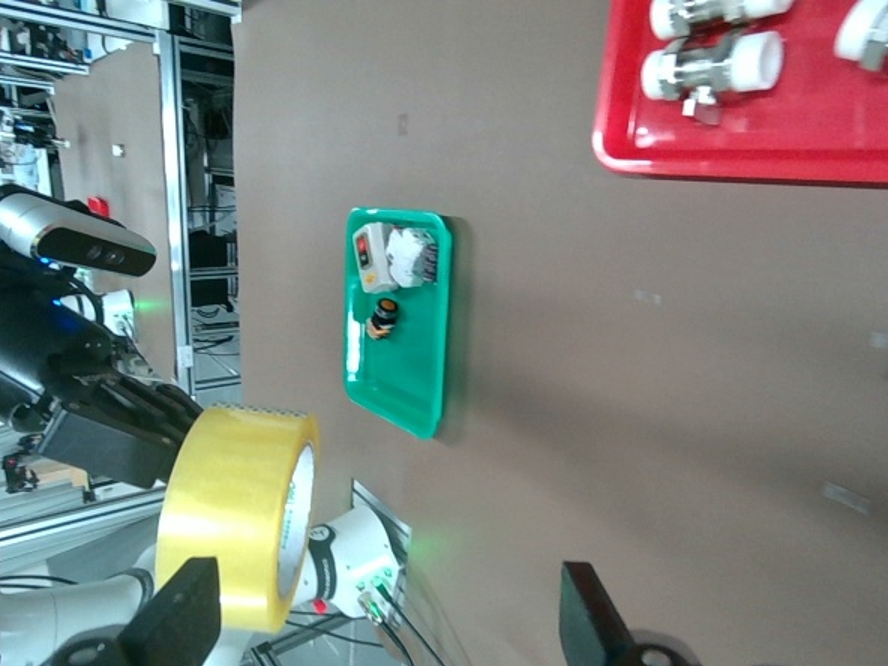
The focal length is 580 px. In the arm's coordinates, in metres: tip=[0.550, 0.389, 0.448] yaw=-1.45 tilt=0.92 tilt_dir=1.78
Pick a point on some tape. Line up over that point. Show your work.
Tape: pixel (239, 495)
Where the gripper would land: (886, 366)
Offset right in the image ≈ -0.135 m
Offset up in the image ≈ -0.023 m
Image right, in the arm's axes = (cos(yaw), sin(yaw)) = (cos(-1.45), sin(-1.45)) = (0.121, -0.993)
Image up, in the arm's axes = (-sin(yaw), cos(yaw)) = (0.993, 0.121)
Move = offset right * image right + offset up * image up = -0.135 * (0.121, -0.993) + (-0.023) * (0.993, 0.121) = (-0.039, 0.131) m
Goal = tip + move = (0.550, 0.389) + (-0.039, 0.131) = (0.511, 0.520) m
Distance to move = sqrt((-0.039)^2 + 0.131^2) = 0.137 m
Lined up already (within 0.02 m)? 0.137 >= 0.02, so no
